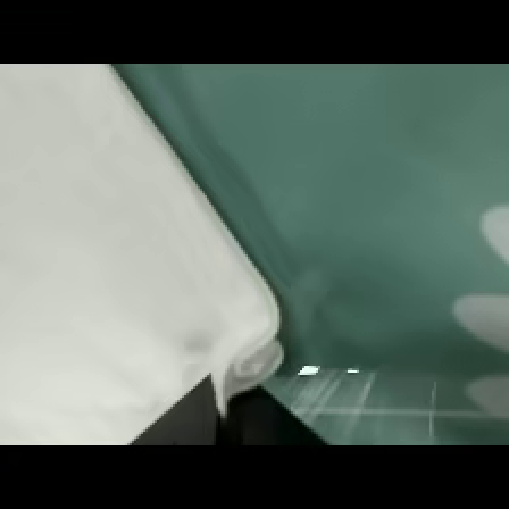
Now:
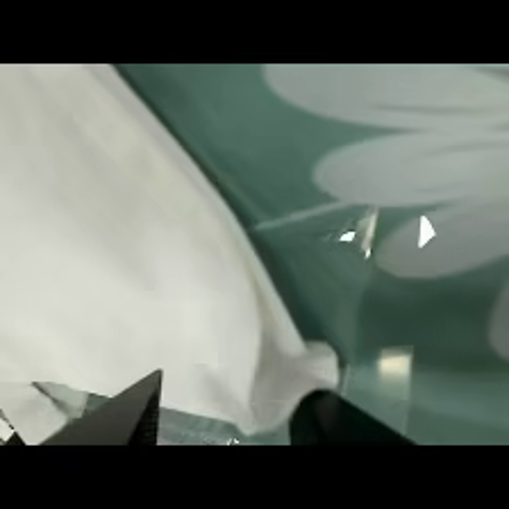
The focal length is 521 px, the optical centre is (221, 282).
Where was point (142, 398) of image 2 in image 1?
on the gripper
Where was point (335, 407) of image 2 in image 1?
on the gripper
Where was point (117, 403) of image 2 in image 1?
on the gripper
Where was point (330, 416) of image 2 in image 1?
on the gripper
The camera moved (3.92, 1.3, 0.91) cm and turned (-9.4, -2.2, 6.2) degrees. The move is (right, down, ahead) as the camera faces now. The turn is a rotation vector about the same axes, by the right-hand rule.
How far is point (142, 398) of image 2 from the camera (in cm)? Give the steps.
Same point in image 1: it moves with the camera, so can't triangulate
Depth ≈ 16.3 cm
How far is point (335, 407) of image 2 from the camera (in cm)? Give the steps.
Same point in image 1: it moves with the camera, so can't triangulate
Depth ≈ 15.7 cm
